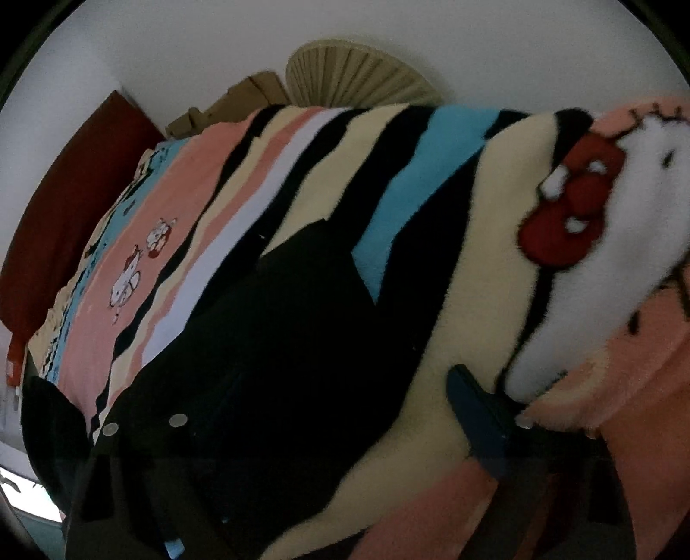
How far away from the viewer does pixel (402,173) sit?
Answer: Roughly 0.165 m.
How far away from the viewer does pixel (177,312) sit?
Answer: Roughly 0.238 m.
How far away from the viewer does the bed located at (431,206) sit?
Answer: Roughly 0.139 m.
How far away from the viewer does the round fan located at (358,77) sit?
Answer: Roughly 0.266 m.
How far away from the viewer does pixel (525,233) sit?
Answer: Roughly 0.098 m.
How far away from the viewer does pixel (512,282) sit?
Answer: Roughly 0.099 m.
